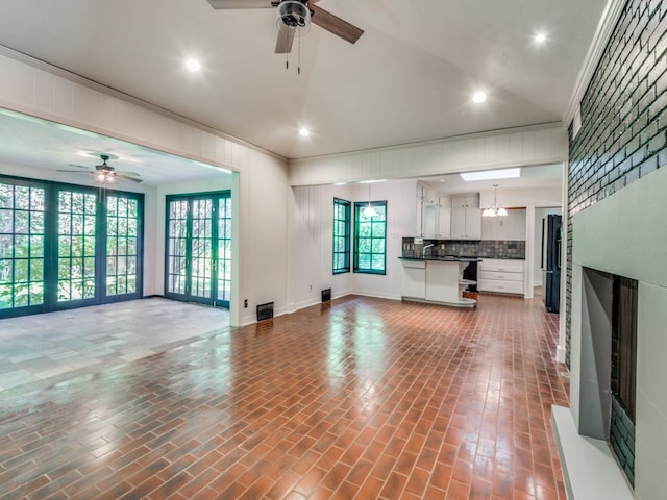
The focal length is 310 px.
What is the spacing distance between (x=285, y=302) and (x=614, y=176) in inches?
198

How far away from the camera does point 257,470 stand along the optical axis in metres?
1.89

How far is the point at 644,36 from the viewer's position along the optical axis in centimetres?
156

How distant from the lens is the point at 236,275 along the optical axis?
4922mm

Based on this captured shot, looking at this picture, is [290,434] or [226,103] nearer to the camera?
[290,434]

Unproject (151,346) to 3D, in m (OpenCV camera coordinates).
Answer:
(-2.39, 1.27, 4.06)

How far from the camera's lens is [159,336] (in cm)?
447

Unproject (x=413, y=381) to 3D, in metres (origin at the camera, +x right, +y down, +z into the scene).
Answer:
(0.80, 1.33, 3.12)

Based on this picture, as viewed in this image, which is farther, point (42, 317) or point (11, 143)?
point (42, 317)

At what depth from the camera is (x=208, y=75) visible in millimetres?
3127

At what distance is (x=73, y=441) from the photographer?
2135mm

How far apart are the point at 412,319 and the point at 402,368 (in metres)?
2.26

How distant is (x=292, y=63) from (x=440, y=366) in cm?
357

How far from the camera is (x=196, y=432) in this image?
2244mm

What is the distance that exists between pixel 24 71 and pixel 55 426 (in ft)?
9.60

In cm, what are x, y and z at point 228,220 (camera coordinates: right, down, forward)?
(-220, -62, 651)

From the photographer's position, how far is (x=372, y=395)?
2822 mm

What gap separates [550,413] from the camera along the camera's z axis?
8.39ft

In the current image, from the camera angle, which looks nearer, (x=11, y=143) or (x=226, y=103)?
(x=226, y=103)

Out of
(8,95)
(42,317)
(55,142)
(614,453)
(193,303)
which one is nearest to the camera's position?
(614,453)

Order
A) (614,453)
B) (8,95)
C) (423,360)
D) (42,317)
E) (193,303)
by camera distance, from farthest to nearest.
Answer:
(193,303) → (42,317) → (423,360) → (8,95) → (614,453)

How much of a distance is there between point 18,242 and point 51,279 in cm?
84

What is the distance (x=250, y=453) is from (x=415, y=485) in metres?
1.05
